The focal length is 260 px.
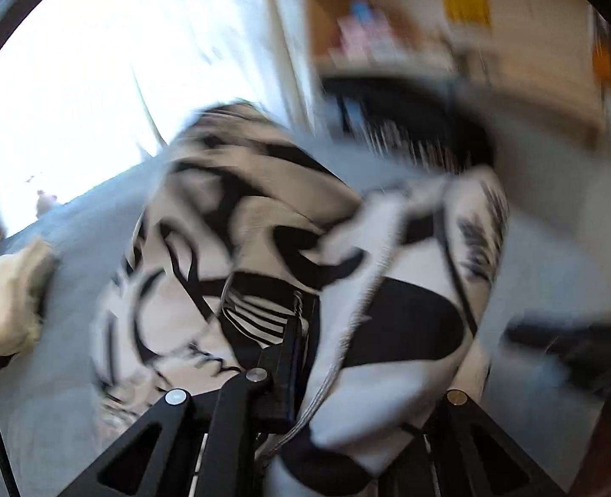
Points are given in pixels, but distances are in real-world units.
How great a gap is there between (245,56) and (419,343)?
1.22m

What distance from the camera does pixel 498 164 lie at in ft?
2.40

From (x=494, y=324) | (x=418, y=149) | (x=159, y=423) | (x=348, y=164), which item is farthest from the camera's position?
(x=418, y=149)

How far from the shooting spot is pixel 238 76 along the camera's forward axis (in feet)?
3.09

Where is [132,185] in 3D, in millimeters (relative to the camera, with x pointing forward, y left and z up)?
(629, 502, 187)

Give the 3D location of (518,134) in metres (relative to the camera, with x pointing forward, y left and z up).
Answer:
(0.606, -0.714, 0.400)

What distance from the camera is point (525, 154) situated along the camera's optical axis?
628 mm

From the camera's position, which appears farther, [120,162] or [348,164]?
[120,162]

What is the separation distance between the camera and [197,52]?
2.578 feet

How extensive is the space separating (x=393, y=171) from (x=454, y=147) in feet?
1.18

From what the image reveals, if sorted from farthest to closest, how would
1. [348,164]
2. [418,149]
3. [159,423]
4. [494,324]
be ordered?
[418,149] → [348,164] → [494,324] → [159,423]

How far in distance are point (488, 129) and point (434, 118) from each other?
0.20m

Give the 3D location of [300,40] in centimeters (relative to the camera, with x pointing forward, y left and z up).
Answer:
(94.3, 3.0, 97.3)

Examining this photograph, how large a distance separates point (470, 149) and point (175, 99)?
1107mm

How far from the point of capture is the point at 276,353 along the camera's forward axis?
9.0 cm

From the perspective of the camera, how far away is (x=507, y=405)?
129mm

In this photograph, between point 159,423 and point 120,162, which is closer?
point 159,423

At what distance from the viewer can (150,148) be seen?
93.3 cm

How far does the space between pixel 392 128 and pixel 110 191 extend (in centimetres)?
97.2

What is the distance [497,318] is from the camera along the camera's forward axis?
0.658 feet

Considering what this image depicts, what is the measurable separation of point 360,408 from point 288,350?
0.04 metres

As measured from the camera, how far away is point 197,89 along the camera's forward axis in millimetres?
887

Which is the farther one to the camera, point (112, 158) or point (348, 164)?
point (112, 158)
